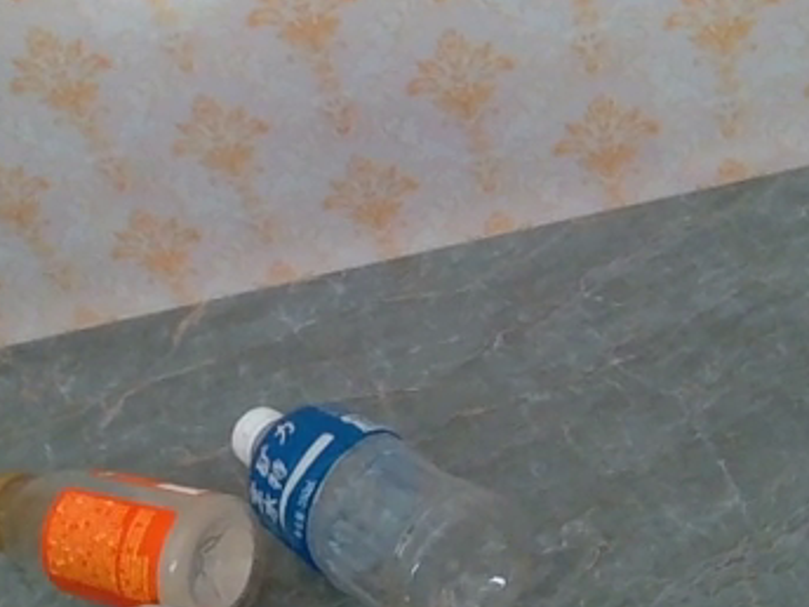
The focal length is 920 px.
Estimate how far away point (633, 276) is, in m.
0.497
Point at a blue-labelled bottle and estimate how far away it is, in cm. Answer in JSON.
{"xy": [410, 537], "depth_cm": 33.4}
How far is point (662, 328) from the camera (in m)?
0.465
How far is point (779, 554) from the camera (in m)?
0.362
